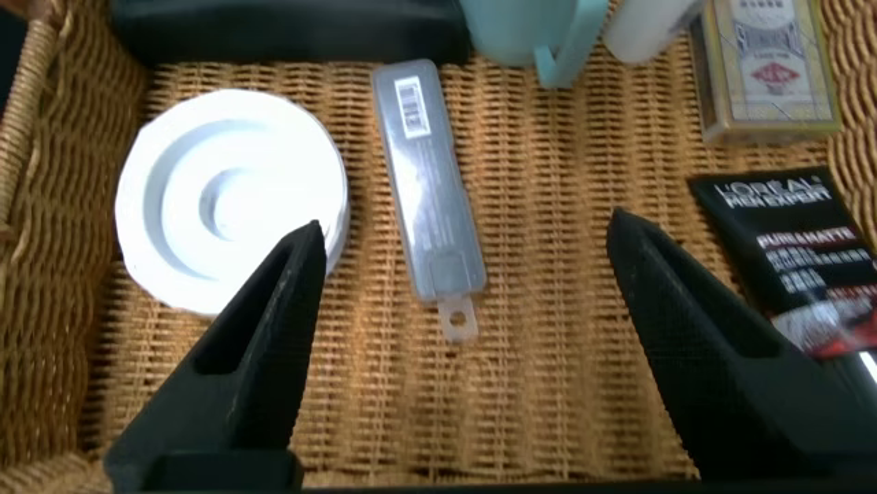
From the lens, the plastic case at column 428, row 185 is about 22 cm away.
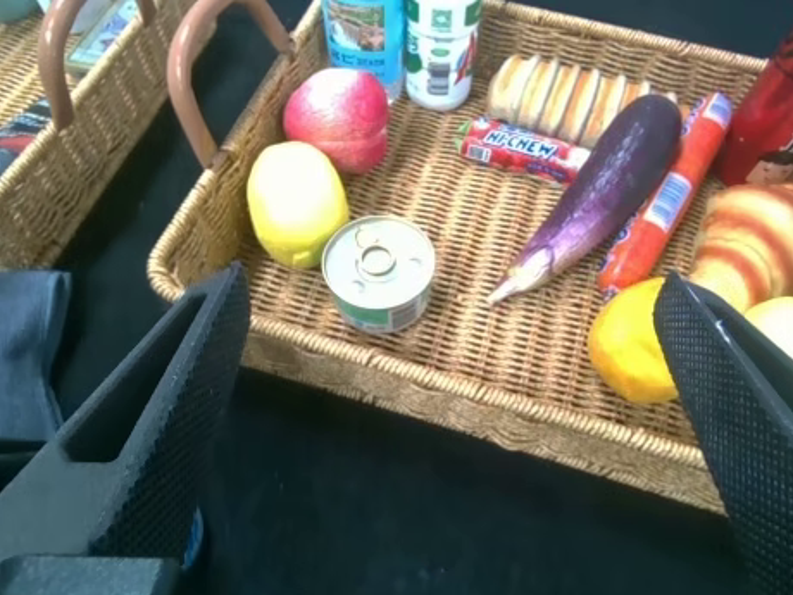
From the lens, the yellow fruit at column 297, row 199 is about 33 cm away.
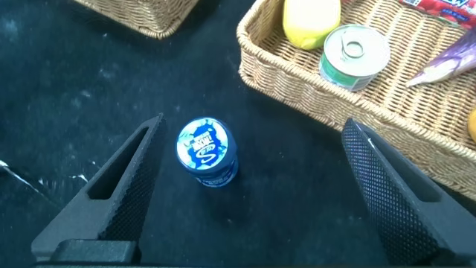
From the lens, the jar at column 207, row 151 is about 19 cm away.
